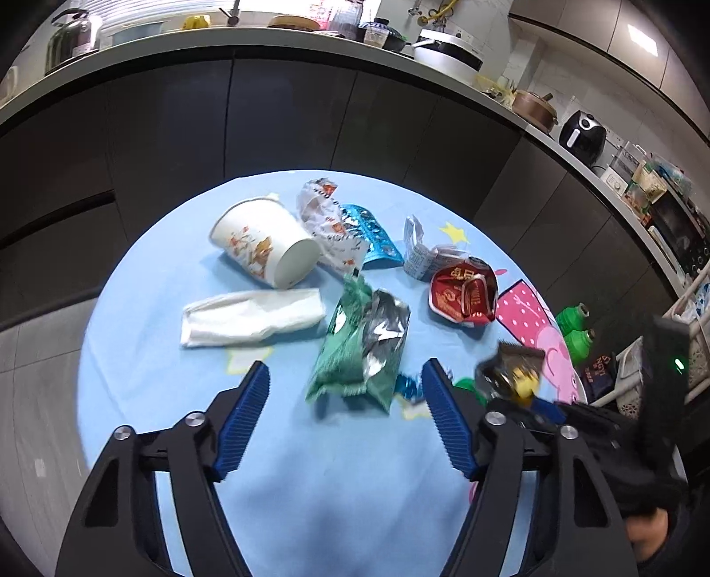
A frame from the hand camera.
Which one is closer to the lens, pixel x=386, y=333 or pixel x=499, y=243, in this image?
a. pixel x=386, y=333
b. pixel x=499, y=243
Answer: a.
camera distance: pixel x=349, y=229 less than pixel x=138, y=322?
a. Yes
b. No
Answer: b.
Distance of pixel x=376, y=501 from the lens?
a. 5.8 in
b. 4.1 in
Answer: a.
